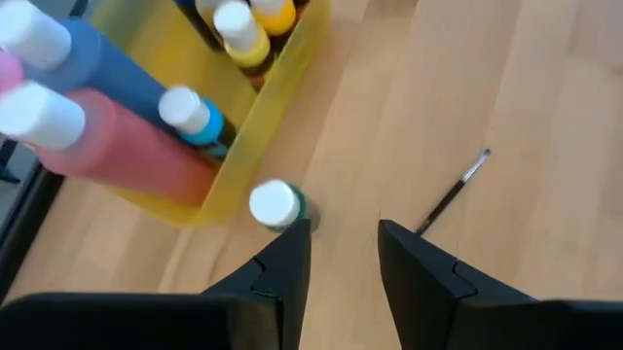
Own-frame vertical gripper shift toward the yellow tray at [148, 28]	Up.
the tall pink squeeze bottle at [98, 144] ahead of fingertips along the approach axis	6.4 cm.
fingertips to the white cap at [42, 117]	14.6 cm.
the tall pink squeeze bottle at [98, 144] left-right relation to gripper	Left.
